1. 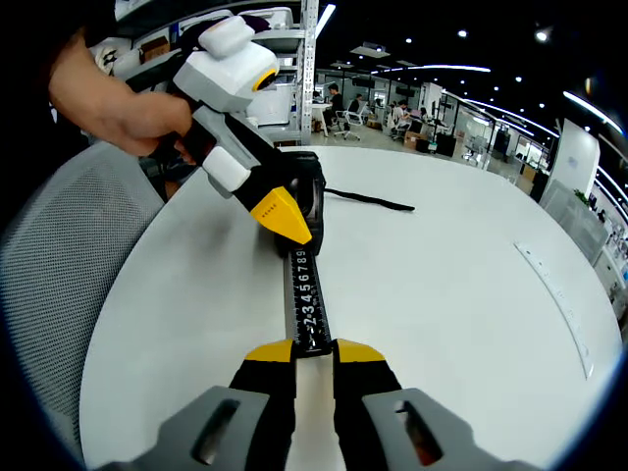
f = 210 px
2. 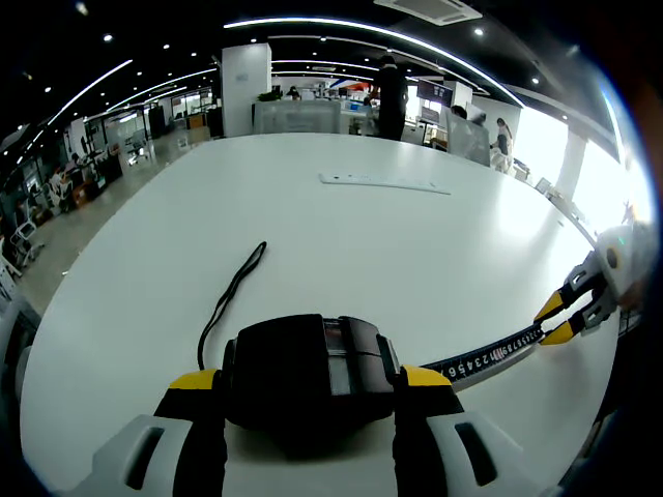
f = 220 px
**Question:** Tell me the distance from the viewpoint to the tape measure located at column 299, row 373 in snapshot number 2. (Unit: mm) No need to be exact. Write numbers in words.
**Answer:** Sixty-six millimetres.

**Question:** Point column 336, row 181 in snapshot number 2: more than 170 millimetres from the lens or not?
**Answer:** Yes.

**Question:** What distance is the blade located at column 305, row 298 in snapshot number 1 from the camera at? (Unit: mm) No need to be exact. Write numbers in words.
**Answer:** One hundred forty-one millimetres.

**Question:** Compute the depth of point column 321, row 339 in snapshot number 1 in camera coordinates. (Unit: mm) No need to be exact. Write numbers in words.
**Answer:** One hundred seventeen millimetres.

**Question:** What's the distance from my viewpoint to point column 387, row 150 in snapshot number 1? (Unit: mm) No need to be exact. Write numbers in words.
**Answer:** Five hundred fifty millimetres.

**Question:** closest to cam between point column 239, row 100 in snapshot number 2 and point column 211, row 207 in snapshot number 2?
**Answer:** Point column 211, row 207 in snapshot number 2.

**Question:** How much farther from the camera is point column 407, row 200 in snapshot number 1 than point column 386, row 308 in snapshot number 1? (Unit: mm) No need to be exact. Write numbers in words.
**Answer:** One hundred forty-eight millimetres.

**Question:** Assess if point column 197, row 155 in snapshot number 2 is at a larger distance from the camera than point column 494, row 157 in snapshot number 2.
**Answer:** No.

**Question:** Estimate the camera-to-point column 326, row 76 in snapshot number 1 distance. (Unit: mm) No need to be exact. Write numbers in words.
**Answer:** Four thousand five hundred twenty-one millimetres.

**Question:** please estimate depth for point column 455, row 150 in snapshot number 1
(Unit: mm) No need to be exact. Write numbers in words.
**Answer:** Four thousand eighty-four millimetres.

